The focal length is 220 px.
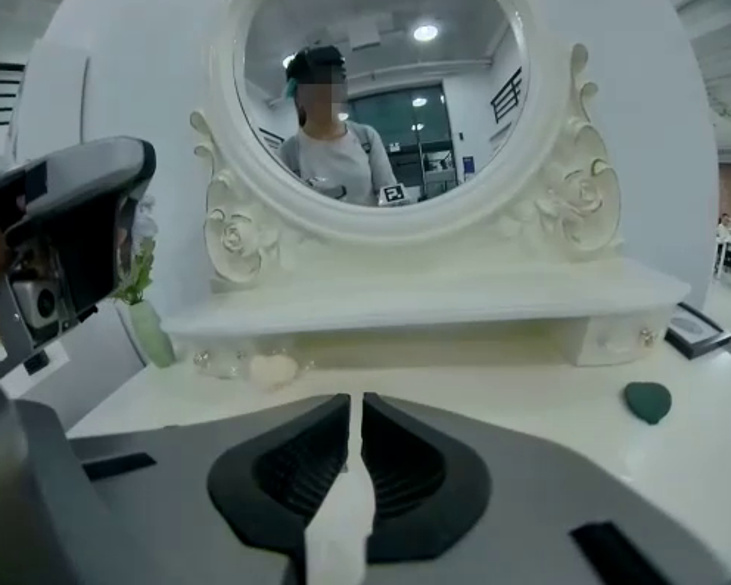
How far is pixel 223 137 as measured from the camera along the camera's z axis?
25.5cm

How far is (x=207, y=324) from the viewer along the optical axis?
0.247 metres

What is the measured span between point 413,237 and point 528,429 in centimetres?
23.9

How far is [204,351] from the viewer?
0.267m

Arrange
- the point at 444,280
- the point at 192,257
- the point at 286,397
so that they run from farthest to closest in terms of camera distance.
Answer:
the point at 192,257 → the point at 444,280 → the point at 286,397

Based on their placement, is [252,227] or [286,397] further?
[252,227]

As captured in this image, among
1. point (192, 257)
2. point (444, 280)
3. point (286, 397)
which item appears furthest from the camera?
point (192, 257)

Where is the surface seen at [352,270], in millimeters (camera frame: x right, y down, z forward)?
(-18, -32, 317)

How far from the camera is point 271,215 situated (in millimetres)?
300

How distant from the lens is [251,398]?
0.245 m

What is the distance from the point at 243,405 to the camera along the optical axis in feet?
0.765

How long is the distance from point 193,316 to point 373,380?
28.5 cm

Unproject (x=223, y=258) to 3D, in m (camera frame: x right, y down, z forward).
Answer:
(-0.244, -0.058, 0.340)

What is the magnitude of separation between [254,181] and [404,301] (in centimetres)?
26.5

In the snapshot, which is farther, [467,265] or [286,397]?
[467,265]

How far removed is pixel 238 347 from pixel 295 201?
0.675ft

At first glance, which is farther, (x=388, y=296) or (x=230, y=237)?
(x=230, y=237)

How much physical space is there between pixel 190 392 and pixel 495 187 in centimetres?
49.5

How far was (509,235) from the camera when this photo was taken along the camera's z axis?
0.260m

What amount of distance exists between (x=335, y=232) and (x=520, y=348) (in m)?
0.287

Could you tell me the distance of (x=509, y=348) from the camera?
25.7 cm

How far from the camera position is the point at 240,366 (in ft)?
0.867

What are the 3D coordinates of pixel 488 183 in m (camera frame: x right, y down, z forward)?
(0.150, -0.132, 0.235)
